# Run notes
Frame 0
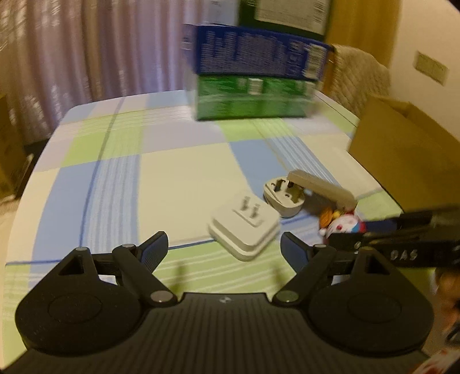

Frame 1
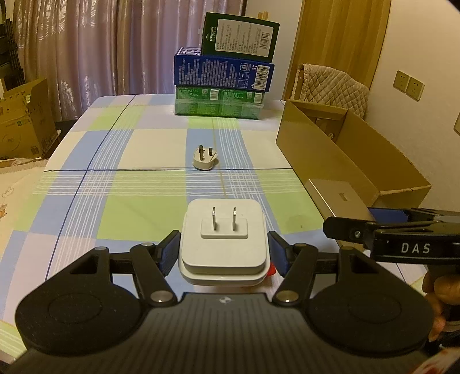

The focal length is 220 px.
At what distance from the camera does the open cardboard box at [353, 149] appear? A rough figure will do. Estimated at 522 mm.
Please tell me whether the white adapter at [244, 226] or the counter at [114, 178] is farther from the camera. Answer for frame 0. The counter is more distant.
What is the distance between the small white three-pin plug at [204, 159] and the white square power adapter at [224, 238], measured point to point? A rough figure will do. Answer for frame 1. ~316 mm
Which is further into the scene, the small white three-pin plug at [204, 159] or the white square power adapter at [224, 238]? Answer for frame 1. The small white three-pin plug is further.
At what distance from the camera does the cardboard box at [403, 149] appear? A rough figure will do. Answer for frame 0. About 252 mm from the camera.
